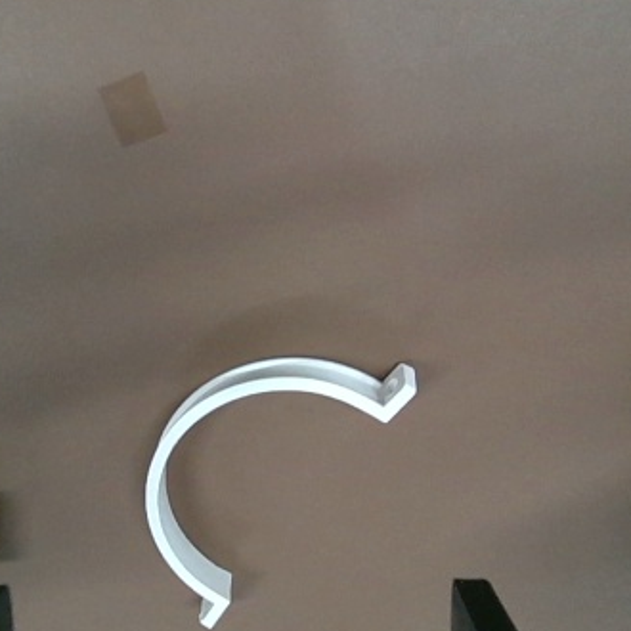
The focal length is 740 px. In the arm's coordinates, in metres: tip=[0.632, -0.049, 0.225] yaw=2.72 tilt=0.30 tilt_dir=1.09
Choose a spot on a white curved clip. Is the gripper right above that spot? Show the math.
White curved clip: at (161, 490)
Going straight down, the gripper lands at: (269, 265)
Gap right in the picture ≈ -0.064 m
Gap up in the picture ≈ -0.128 m
Picture right, in the arm's axes = (cos(yaw), sin(yaw)) = (cos(2.72), sin(2.72)) = (-0.912, 0.409)
Picture up, in the arm's axes = (-sin(yaw), cos(yaw)) = (-0.409, -0.912)
Move = gap right * picture right + gap up * picture up = -0.064 * (-0.912, 0.409) + (-0.128) * (-0.409, -0.912) = (0.111, 0.091) m
Goal = tip + move = (0.632, -0.049) + (0.111, 0.091) = (0.743, 0.042) m
Length of the move = sqrt(0.111^2 + 0.091^2) = 0.144 m
Lined up (within 0.02 m)? 0.144 >= 0.02, so no
